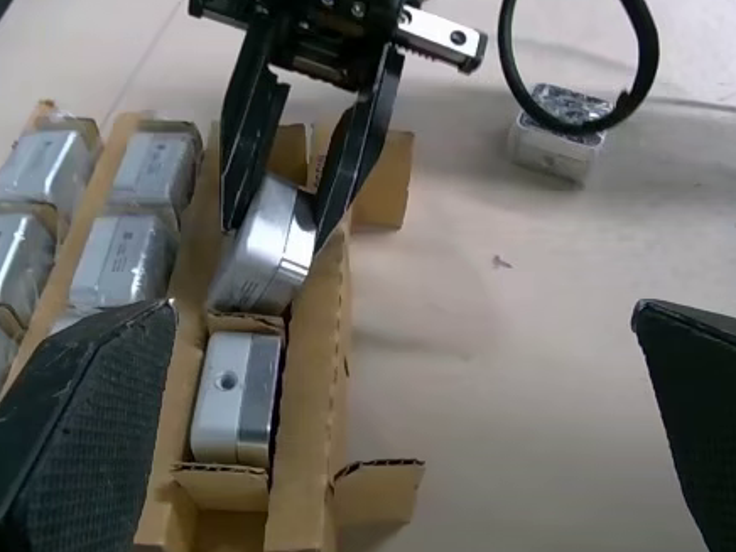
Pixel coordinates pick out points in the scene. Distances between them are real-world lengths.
point (198, 318) / point (731, 76) distance: 33 centimetres.
lens-to-point (129, 154) distance: 25 centimetres.
depth to point (422, 303): 27 centimetres.
point (422, 303) to point (210, 541) straight line: 12 centimetres.
point (198, 318) distance from viewpoint: 21 centimetres.
